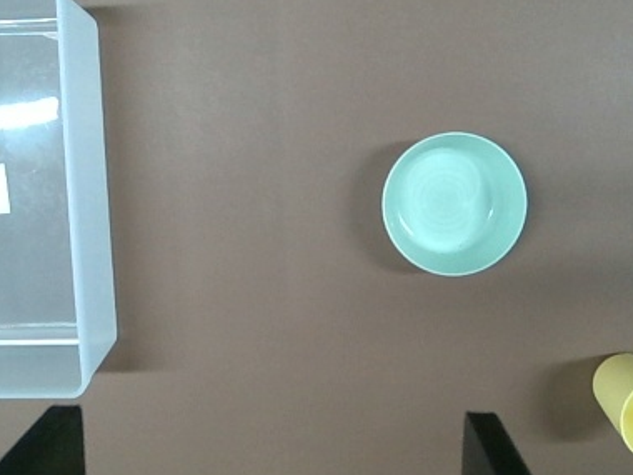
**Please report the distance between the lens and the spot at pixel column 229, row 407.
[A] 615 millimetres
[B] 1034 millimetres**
[A] 615 millimetres

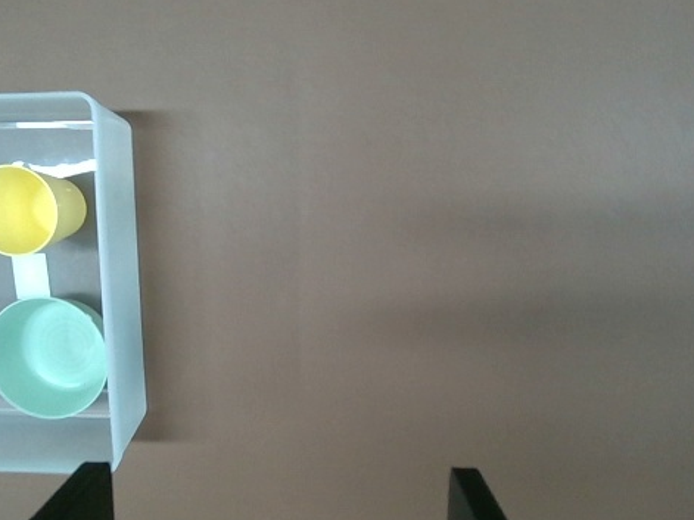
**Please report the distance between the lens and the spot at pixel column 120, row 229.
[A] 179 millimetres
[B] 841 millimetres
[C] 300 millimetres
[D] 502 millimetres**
[D] 502 millimetres

